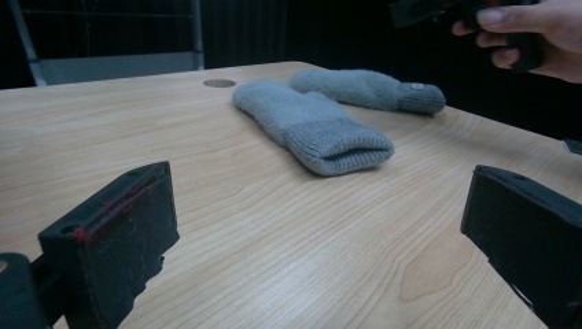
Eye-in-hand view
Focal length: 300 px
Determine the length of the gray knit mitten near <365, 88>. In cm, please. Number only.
21.1

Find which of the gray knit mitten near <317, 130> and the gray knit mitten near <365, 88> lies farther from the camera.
gray knit mitten near <365, 88>

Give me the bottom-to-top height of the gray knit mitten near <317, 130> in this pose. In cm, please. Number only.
3.5

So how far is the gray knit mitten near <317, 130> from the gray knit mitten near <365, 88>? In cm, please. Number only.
19.1

